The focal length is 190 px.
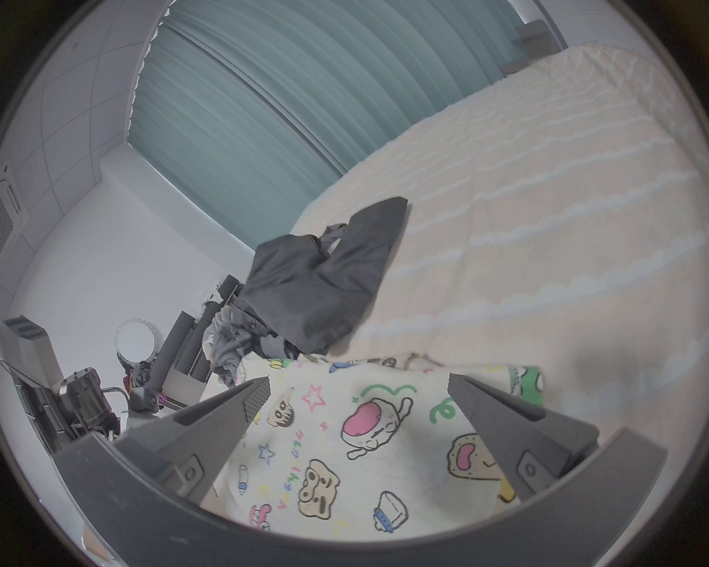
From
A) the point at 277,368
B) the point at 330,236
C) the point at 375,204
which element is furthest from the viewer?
the point at 330,236

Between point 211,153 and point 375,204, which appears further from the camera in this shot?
point 211,153

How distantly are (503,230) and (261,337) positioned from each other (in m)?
0.362

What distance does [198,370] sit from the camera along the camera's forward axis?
1503 millimetres

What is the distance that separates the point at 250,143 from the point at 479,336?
1943 mm

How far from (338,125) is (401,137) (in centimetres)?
64.4

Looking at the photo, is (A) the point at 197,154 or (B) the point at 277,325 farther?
(A) the point at 197,154

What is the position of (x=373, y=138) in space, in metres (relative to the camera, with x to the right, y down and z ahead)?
(0.138, -1.037, 1.165)

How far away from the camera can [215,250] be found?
1937mm

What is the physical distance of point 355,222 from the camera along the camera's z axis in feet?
1.056

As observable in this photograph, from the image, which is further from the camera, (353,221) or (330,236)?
(330,236)

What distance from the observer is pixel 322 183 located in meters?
1.514

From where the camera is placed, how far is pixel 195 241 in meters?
1.771

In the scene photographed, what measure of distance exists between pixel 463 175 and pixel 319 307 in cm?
30.6

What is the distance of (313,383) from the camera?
0.497ft

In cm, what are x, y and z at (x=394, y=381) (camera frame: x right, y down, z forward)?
(2.7, 6.3, 11.4)

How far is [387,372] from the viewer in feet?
0.400

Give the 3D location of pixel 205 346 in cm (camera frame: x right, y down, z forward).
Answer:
(-44.3, 18.6, 46.5)

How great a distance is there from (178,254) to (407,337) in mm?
2663

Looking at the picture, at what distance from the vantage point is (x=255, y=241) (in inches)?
86.80

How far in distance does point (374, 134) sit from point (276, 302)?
4.666 feet

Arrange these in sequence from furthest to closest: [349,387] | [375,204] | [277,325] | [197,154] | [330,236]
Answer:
[197,154]
[330,236]
[375,204]
[277,325]
[349,387]

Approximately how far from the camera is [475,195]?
0.217 metres
